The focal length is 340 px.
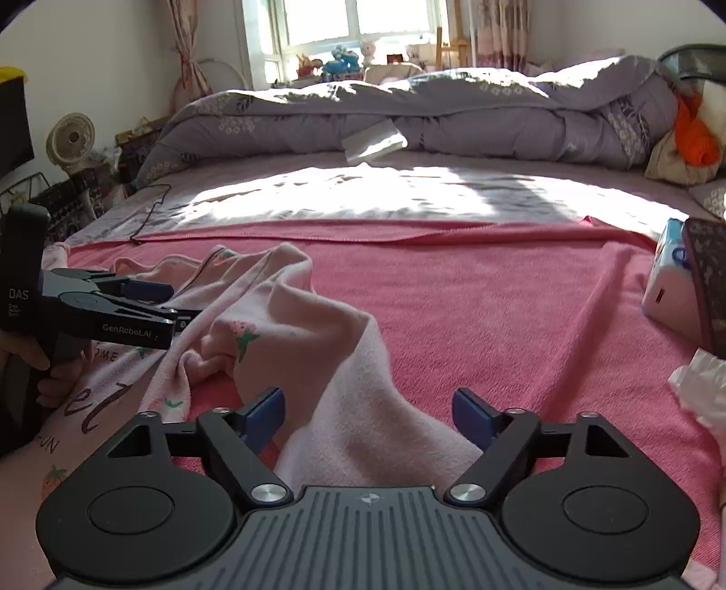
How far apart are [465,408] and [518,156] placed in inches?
30.58

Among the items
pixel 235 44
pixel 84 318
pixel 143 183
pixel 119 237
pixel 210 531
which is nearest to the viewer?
pixel 210 531

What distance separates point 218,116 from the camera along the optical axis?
2.800ft

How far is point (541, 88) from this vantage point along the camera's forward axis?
642mm

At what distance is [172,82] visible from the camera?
1884 millimetres

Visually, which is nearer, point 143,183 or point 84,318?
point 84,318

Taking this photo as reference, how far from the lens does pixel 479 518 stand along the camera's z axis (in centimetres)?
4.8

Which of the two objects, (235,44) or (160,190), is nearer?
(160,190)

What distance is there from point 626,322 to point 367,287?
0.22m

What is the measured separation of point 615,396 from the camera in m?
0.16

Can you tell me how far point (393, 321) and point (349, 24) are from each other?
318.5cm

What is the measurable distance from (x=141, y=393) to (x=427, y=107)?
0.85 meters

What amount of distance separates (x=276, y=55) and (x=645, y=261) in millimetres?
3269

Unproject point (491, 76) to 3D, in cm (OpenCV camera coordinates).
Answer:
(31.9, -62.2, 69.4)

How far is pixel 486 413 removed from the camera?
0.11 meters

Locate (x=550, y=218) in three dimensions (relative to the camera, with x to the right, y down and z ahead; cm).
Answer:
(25.5, -13.3, 41.9)

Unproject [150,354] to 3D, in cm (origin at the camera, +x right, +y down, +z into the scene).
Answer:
(-16.5, 3.1, 21.6)

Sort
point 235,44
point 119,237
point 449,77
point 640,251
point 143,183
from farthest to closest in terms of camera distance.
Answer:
point 235,44
point 143,183
point 449,77
point 119,237
point 640,251

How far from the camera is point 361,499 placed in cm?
5.5

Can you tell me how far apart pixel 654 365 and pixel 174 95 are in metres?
3.07

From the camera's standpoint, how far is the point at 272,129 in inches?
32.60

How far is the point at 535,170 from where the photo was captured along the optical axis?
614 mm

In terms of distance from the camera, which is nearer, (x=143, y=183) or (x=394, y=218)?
(x=394, y=218)
